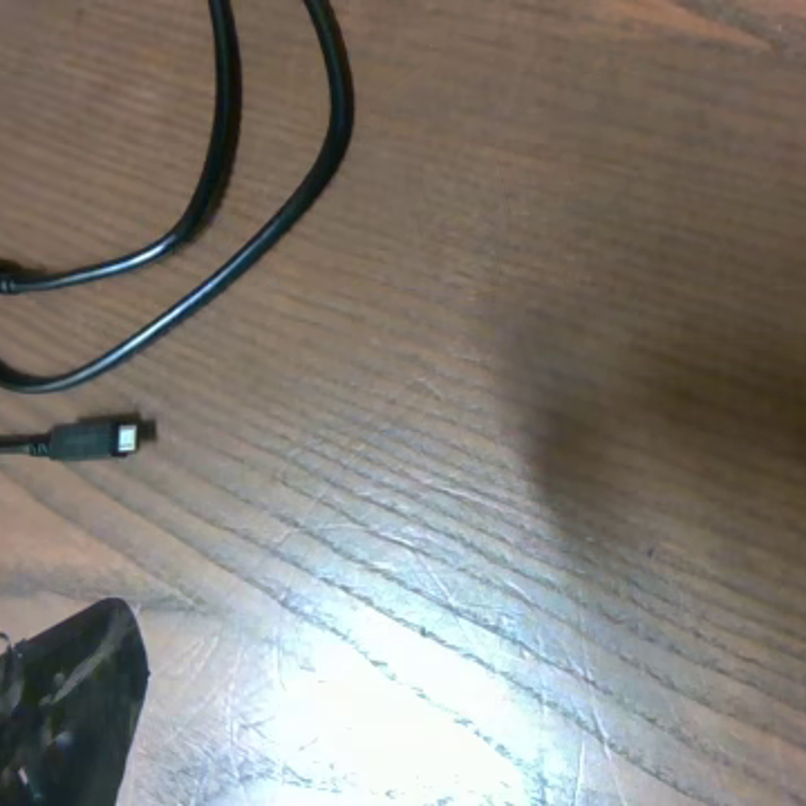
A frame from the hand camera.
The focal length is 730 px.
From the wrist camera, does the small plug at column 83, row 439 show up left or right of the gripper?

Hmm, left.

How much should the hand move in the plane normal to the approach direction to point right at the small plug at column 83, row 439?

The gripper should go 0.114 m to the left and 0.023 m down.

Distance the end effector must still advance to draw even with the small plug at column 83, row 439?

About 0.107 m along the axis.

